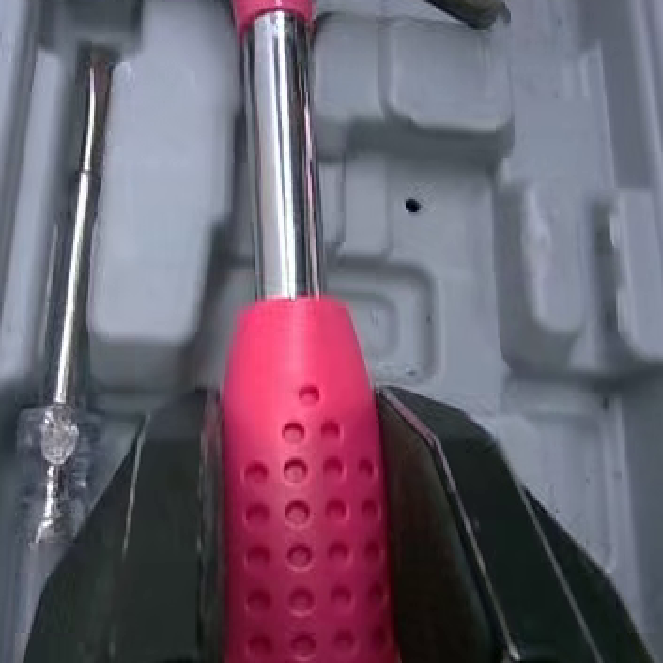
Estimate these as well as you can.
Query: How far into the scene is the thin metal shaft at pixel (278, 128), counting from the camera, in mm? Reply in plain English.
Result: 106mm.
Query: Actual length of the thin metal shaft at pixel (278, 128), please. I need it in mm. Reply in plain English.
Result: 43mm, roughly.
